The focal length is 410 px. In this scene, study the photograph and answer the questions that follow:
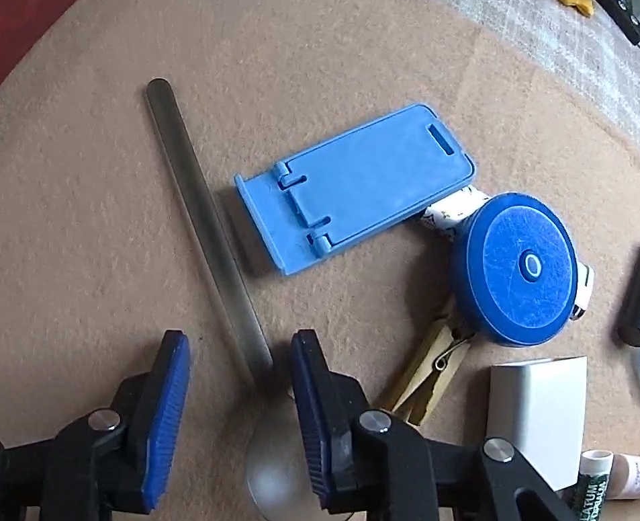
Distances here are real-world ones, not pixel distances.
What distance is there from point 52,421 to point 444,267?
5.76 inches

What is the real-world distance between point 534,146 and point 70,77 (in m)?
0.20

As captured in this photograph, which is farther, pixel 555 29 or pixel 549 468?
pixel 555 29

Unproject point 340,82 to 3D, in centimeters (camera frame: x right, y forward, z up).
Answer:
(1.0, 15.2, 6.9)

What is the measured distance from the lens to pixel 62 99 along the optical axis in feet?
0.43

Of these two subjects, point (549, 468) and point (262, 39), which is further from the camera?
point (262, 39)

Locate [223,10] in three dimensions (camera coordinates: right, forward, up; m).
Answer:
(-0.037, 0.152, 0.108)

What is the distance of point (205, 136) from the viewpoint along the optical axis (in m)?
0.14

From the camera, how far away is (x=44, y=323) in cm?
11.7

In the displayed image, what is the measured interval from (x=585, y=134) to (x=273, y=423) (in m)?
0.19

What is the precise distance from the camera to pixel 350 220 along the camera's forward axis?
0.426 ft

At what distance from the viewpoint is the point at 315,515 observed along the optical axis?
11.4 centimetres

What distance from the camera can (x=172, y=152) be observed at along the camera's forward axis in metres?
0.13

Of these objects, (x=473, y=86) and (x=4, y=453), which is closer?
(x=4, y=453)

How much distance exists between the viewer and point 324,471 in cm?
7.3

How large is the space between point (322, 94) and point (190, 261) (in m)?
0.08

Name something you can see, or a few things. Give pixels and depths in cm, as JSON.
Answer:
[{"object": "white charger", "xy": [536, 418], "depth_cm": 11.6}, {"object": "blue round tape measure", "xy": [516, 270], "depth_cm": 12.1}, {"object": "metal spoon", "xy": [210, 233], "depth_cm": 13.1}, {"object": "blue phone stand", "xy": [354, 186], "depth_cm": 13.3}, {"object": "wooden clothespin", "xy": [428, 368], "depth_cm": 12.5}]

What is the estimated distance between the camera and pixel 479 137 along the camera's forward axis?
15.8 cm
